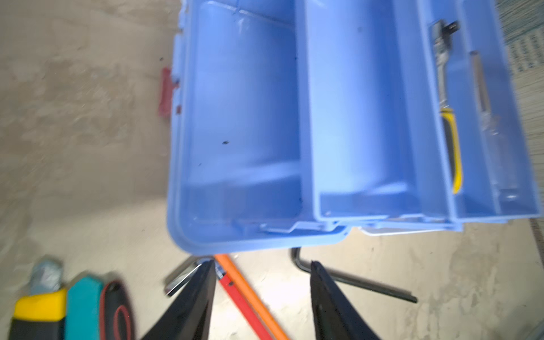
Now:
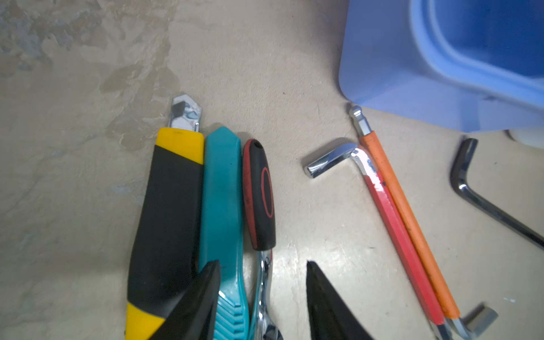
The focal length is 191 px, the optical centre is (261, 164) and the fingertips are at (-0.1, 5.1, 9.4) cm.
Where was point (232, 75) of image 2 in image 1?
[93, 228]
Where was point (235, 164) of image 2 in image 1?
[94, 309]
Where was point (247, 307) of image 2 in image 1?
out of view
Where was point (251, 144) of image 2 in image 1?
[107, 290]
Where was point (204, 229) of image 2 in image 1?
out of view
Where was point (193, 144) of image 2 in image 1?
[51, 305]
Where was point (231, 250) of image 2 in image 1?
out of view
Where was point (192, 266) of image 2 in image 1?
out of view
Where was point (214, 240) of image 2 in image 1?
out of view
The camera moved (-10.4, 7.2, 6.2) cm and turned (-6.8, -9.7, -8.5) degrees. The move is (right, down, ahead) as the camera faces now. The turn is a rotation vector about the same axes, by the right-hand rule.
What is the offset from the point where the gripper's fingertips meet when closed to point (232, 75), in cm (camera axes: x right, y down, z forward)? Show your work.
In image 1: (93, 228)
Lens distortion: small, but non-square pixels can throw off triangulation
Estimated depth ≈ 13.7 cm
Right of the camera ≈ -2.1 cm
Down from the camera ≈ -6.0 cm
From the fingertips = (right, down, depth) - fingertips = (-2.1, -6.0, 13.7) - (-0.1, 5.1, 9.4) = (-2.0, -11.1, 4.3) cm
Between the fingers? no
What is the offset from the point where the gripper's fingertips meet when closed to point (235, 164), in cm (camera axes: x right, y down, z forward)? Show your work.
In image 1: (94, 309)
Lens distortion: small
Corrected for the turn = (94, 309) rotated by (6.8, 9.7, 8.5) degrees = (139, 243)
Disparity in x = 139 - 235 = -96 px
Pixels from centre = 139 - 261 = -122 px
Depth = (focal length · move right - pixels from centre · move ahead) / disparity = (191 · (-10.4) - (-122) · 6.2) / (-96) = (-1986.4 - (-756.4)) / (-96) = -1230 / (-96) = 12.8 cm
Right of the camera = (x - centre x) · depth / focal length = (235 - 261) · 12.8 / 191 = -1.7 cm
Down from the camera = (y - centre y) · depth / focal length = (164 - 164) · 12.8 / 191 = 0.0 cm
From the fingertips = (right, down, depth) - fingertips = (-1.7, 0.0, 12.8) - (-0.1, 5.1, 9.4) = (-1.6, -5.1, 3.4) cm
Between the fingers? no
